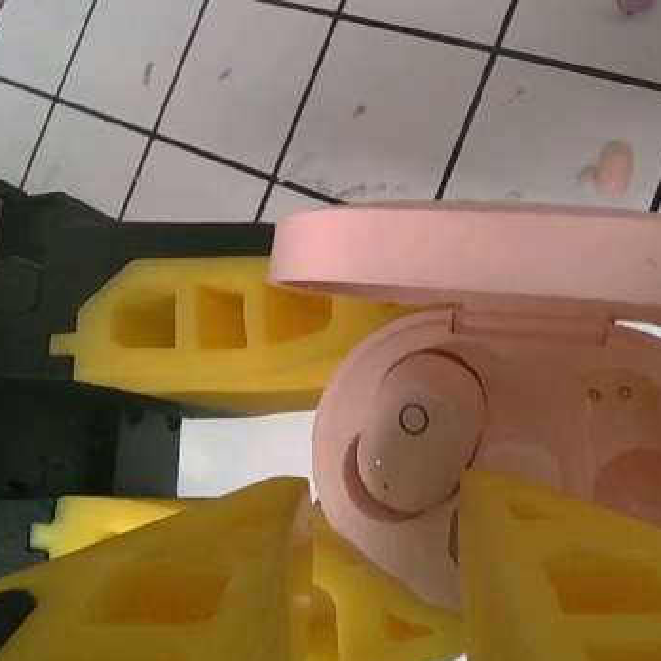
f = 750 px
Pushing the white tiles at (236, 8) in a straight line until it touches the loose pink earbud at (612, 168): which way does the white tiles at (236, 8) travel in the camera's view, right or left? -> Right.
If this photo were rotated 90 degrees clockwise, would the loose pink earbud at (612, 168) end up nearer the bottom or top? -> Bottom.
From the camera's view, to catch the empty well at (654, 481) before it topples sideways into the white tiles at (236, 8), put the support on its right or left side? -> Left.
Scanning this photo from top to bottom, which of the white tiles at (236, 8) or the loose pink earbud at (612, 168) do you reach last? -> The loose pink earbud.
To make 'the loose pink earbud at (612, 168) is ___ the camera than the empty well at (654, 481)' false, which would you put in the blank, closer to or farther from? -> Closer to.
